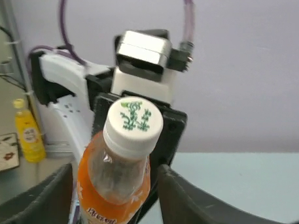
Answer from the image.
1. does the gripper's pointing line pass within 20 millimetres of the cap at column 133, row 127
No
